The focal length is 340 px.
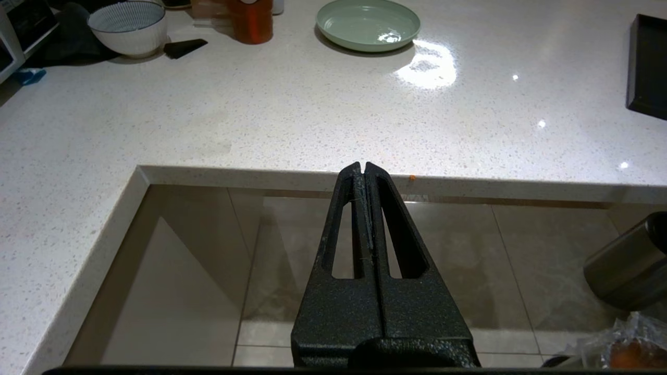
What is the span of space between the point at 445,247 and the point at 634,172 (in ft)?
3.06

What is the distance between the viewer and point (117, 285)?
40.8 centimetres

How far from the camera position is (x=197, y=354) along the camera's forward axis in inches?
27.69

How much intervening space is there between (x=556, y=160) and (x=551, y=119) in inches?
3.72

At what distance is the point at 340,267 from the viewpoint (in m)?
1.24

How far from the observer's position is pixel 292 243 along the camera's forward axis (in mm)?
1336

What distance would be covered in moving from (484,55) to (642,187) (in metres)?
0.33

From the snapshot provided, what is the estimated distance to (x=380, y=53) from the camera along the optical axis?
2.015 ft

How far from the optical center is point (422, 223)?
1.41 m

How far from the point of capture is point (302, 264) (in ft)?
4.19

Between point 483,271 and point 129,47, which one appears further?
point 483,271

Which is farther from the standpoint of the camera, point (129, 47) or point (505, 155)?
point (129, 47)

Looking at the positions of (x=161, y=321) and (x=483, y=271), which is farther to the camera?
(x=483, y=271)

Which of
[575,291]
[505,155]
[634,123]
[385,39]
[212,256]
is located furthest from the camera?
[575,291]

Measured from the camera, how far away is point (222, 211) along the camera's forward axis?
812 mm

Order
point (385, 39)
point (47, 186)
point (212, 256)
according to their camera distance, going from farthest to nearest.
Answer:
point (212, 256) > point (385, 39) > point (47, 186)

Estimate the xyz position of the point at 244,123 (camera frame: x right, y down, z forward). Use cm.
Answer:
(-12.6, -9.6, 47.3)

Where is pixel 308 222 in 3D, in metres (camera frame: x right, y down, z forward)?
(-0.108, 0.123, 1.399)

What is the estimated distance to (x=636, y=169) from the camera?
45.1cm

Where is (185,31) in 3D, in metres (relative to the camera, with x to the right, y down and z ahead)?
(-0.280, -0.304, 0.637)

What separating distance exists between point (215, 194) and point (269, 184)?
1.207 feet

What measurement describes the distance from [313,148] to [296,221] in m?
0.98

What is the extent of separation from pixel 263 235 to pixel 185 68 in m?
0.88
